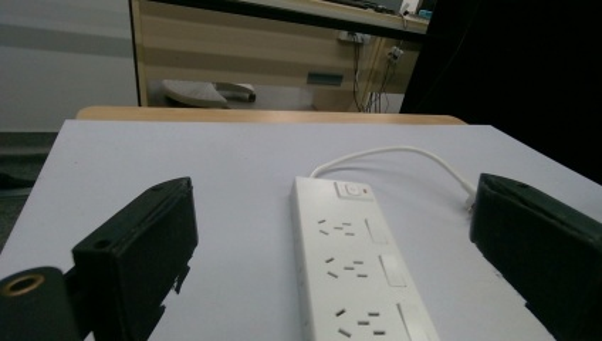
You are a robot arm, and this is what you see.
Q1. which of the power strip near (351, 263) and the spot at (349, 168) does the camera see from farther away
Tell me briefly.
A1. The spot at (349, 168), it's more distant.

Q2. Say the depth of the spot at (277, 171). Use cm. Tell me briefly.
A2. Roughly 37.5 centimetres from the viewpoint.

Q3. How far is the spot at (296, 320) from me, looking through this camera? Use cm. Tell me briefly.
A3. Somewhere near 21.7 centimetres.

